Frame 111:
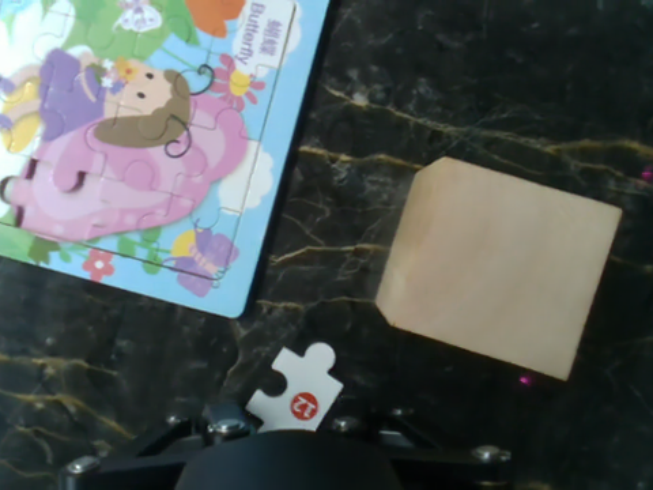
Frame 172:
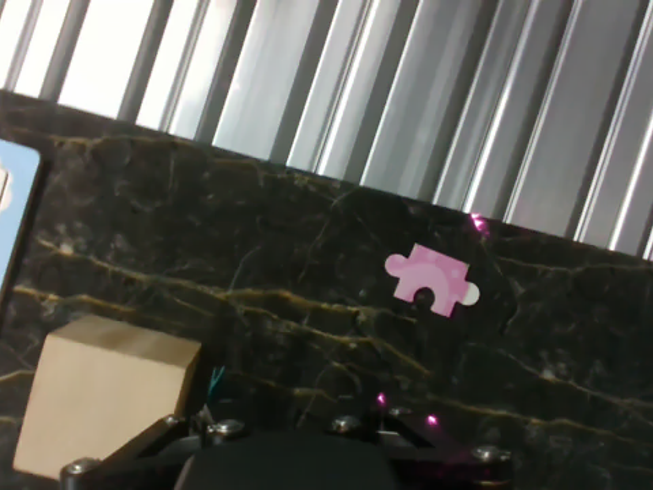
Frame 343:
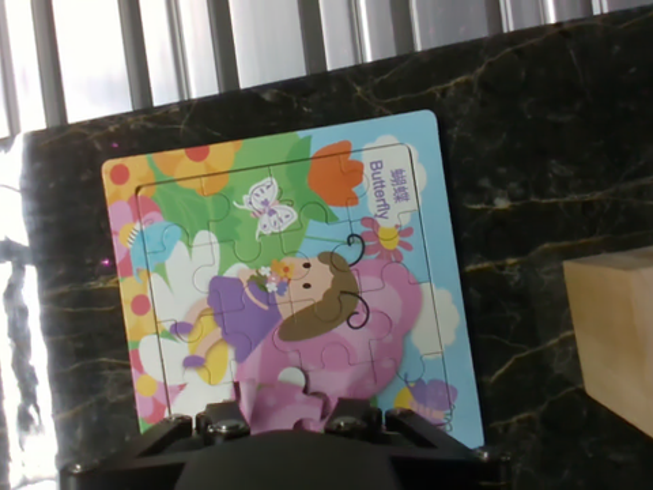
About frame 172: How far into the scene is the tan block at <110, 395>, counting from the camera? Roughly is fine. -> That's 10 in.
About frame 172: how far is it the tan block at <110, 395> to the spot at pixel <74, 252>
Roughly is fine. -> Approximately 4 in.
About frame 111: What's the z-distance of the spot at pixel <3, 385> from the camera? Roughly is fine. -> It's about 10 in away.
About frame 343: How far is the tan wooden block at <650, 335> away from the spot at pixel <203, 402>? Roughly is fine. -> 7 in
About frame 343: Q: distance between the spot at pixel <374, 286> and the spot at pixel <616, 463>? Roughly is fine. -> Around 5 in, point to point.
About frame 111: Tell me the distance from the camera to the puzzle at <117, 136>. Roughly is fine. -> 10 in or so.
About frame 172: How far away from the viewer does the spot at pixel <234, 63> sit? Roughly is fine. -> The camera is 13 in from the spot at pixel <234, 63>.
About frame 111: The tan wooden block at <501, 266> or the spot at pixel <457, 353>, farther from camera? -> The spot at pixel <457, 353> sits farther back.
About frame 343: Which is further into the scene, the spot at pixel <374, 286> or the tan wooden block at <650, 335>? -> I think the spot at pixel <374, 286>.
